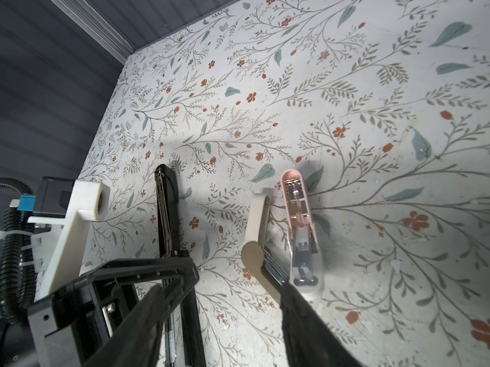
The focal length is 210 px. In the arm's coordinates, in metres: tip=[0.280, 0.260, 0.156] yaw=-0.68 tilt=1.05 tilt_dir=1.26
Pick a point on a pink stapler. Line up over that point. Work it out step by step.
Pink stapler: at (297, 206)
Going straight down, the gripper lands at: (298, 292)
Error right in the picture ~ 0.019 m
Error up in the picture ~ 0.071 m
Picture right, in the arm's axes = (cos(yaw), sin(yaw)) = (cos(-0.68), sin(-0.68)) = (0.778, -0.629)
Picture up, in the arm's axes = (-sin(yaw), cos(yaw)) = (0.629, 0.778)
Move = error right * picture right + error up * picture up = 0.019 * (0.778, -0.629) + 0.071 * (0.629, 0.778) = (0.059, 0.043) m
Goal = tip + move = (0.280, 0.260) + (0.059, 0.043) = (0.339, 0.303) m
Distance to move = sqrt(0.059**2 + 0.043**2) = 0.073 m
Lined up to begin with (within 0.02 m)? 0.073 >= 0.02, so no
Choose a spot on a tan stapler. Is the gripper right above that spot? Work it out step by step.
Tan stapler: at (253, 257)
Going straight down, the gripper lands at: (298, 292)
Error right in the picture ~ -0.032 m
Error up in the picture ~ 0.030 m
Picture right, in the arm's axes = (cos(yaw), sin(yaw)) = (cos(-0.68), sin(-0.68)) = (0.778, -0.629)
Picture up, in the arm's axes = (-sin(yaw), cos(yaw)) = (0.629, 0.778)
Move = error right * picture right + error up * picture up = -0.032 * (0.778, -0.629) + 0.030 * (0.629, 0.778) = (-0.006, 0.043) m
Goal = tip + move = (0.280, 0.260) + (-0.006, 0.043) = (0.274, 0.303) m
Distance to move = sqrt((-0.006)**2 + 0.043**2) = 0.043 m
Lined up (within 0.02 m)? 0.043 >= 0.02, so no
